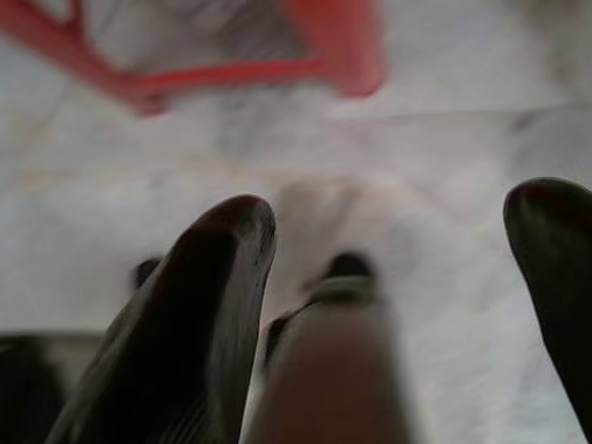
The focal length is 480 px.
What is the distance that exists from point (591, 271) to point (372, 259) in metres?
0.546

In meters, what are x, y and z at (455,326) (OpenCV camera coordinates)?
(0.206, 0.135, 0.598)

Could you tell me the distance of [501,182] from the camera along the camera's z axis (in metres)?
0.576

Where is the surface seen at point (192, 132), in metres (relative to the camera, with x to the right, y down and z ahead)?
(-0.135, -0.117, 0.627)

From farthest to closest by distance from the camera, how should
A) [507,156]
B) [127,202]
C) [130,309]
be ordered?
[127,202]
[507,156]
[130,309]

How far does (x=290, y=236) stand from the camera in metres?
0.623

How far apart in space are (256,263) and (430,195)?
0.540 metres

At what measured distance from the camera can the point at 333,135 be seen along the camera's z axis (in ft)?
1.972

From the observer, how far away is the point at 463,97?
571mm

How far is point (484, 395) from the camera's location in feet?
1.968

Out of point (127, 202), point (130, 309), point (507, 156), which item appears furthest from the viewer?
point (127, 202)

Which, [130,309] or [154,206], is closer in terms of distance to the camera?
[130,309]

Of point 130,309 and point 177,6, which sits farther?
point 177,6

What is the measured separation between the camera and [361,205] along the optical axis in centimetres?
60.5

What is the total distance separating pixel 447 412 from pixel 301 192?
1.135 feet

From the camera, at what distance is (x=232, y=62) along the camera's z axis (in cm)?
60.9

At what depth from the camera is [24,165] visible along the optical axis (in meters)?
0.663

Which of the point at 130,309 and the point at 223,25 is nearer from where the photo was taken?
the point at 130,309

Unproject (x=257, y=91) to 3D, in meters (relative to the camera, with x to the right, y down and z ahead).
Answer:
(-0.049, -0.167, 0.610)

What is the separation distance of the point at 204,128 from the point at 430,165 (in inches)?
11.68

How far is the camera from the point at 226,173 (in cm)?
62.6

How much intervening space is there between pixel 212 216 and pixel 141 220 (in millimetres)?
595

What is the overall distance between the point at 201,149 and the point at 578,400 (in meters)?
0.591
